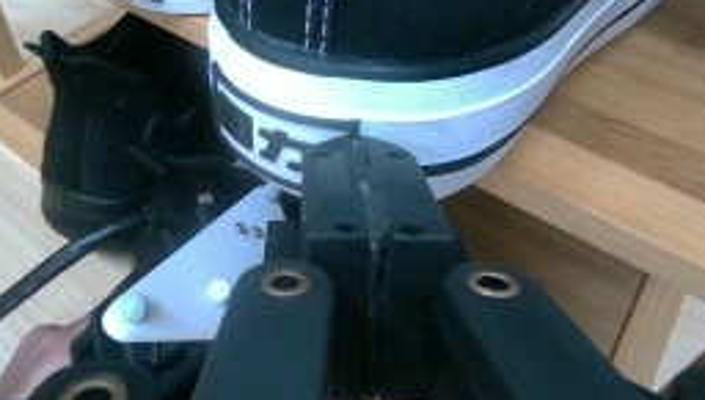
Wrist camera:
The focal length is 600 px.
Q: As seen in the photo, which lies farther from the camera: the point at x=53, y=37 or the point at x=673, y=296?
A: point at x=673, y=296
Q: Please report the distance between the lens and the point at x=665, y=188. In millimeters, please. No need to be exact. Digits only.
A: 150
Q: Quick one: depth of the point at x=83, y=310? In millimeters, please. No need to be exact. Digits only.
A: 321
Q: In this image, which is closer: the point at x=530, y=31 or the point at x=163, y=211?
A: point at x=530, y=31
